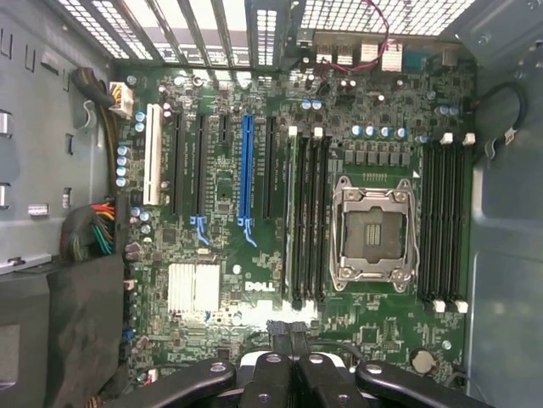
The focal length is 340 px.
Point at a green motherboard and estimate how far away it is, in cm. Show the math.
Location: (240, 234)
Opposite edges: (134, 213), (469, 220)
Size in pixels = √((469 - 134)² + (220 - 213)²) = 335 px
Physical size ≈ 30.2 cm
Depth = focal length × physical size / size in pixels = 340 × 30.2 / 335 = 30.7 cm
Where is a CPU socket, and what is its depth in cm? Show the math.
Location: (374, 248)
Opposite edges: (373, 281), (376, 189)
Size in pixels = √((376 - 373)² + (281 - 189)²) = 92 px
Physical size ≈ 8.3 cm
Depth = focal length × physical size / size in pixels = 340 × 8.3 / 92 = 30.7 cm
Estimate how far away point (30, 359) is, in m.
0.175
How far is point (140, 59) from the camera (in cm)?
28.4
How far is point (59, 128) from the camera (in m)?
0.227
